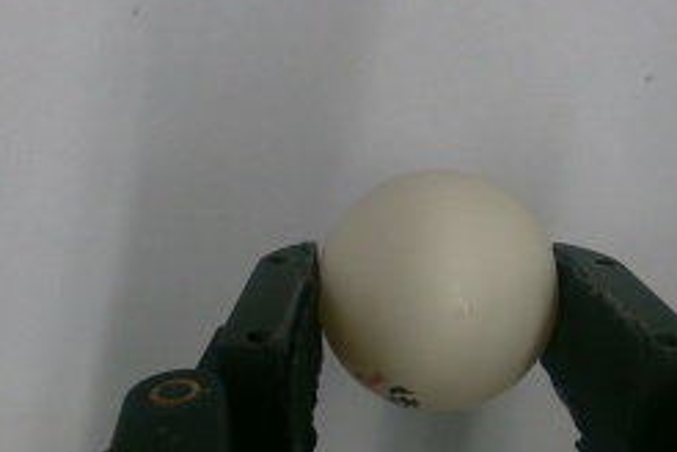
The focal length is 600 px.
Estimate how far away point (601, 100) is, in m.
0.139
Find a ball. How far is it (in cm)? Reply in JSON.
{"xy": [438, 290], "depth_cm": 7.6}
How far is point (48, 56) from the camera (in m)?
0.157
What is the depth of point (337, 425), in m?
0.150
